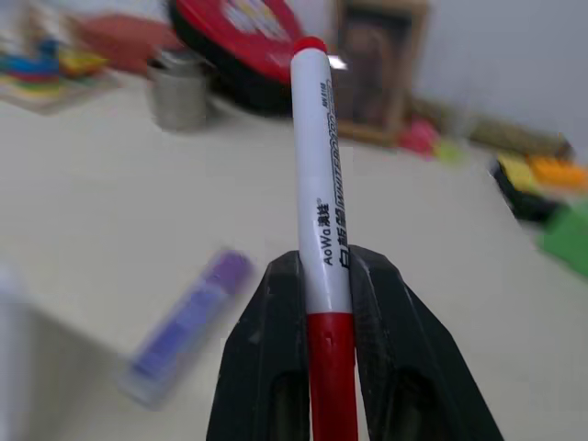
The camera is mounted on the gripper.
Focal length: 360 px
Question: Nearer to camera: the purple marker at <150, 377>, or the slim red marker at <322, 204>? Answer in a sentence.
Answer: Of the purple marker at <150, 377> and the slim red marker at <322, 204>, the camera is closer to the slim red marker.

Question: how long is the purple marker at <150, 377>
Answer in a sentence.
Answer: The physical length of the purple marker at <150, 377> comes to roughly 0.130 metres.

